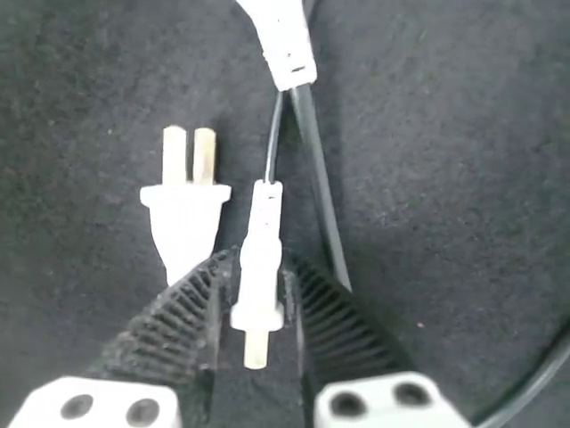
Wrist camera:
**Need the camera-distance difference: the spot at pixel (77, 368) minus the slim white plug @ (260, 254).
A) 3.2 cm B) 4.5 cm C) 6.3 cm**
A

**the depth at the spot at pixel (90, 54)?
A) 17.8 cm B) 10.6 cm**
B

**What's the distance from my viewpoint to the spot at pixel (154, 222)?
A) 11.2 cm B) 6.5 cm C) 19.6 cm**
A

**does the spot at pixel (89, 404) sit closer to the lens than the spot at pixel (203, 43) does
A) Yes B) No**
A

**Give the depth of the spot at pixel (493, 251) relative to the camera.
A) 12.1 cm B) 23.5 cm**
A

